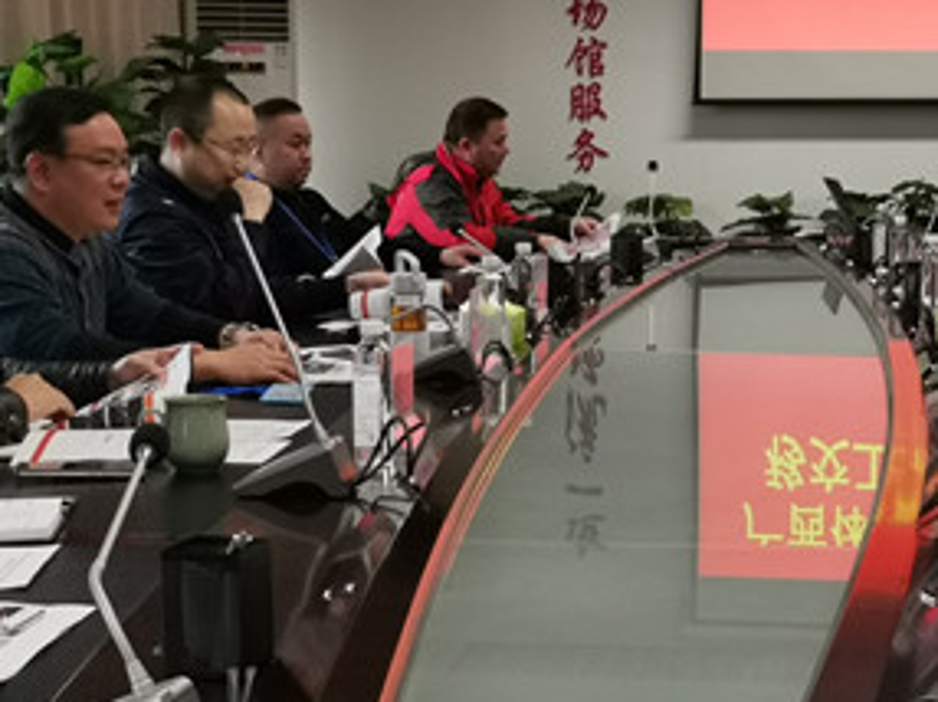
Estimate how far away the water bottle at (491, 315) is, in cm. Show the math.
Opposite edges: (481, 266), (492, 354)
Physical size across the line of sight ≈ 16.9 cm
Size in pixels = √((492 − 481)² + (354 − 266)²) = 89 px
Focal length ≈ 2200 px
Distance from the camera = focal length × physical size ÷ size in pixels = 2200 × 16.9 ÷ 89 = 417.8 cm
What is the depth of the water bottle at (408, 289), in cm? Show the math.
Opposite edges: (401, 250), (401, 337)
Physical size across the line of sight ≈ 18.8 cm
Size in pixels = 337 − 250 = 87 px
Distance from the camera = focal length × physical size ÷ size in pixels = 2200 × 18.8 ÷ 87 = 475.4 cm
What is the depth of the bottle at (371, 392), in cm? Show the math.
Opposite edges: (367, 332), (366, 465)
Physical size across the line of sight ≈ 17.2 cm
Size in pixels = √((367 − 366)² + (465 − 332)²) = 133 px
Distance from the camera = focal length × physical size ÷ size in pixels = 2200 × 17.2 ÷ 133 = 284.5 cm
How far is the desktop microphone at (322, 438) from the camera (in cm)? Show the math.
Opposite edges: (240, 212), (247, 498)
Physical size across the line of sight ≈ 36.3 cm
Size in pixels = √((247 − 240)² + (498 − 212)²) = 286 px
Distance from the camera = focal length × physical size ÷ size in pixels = 2200 × 36.3 ÷ 286 = 279.2 cm
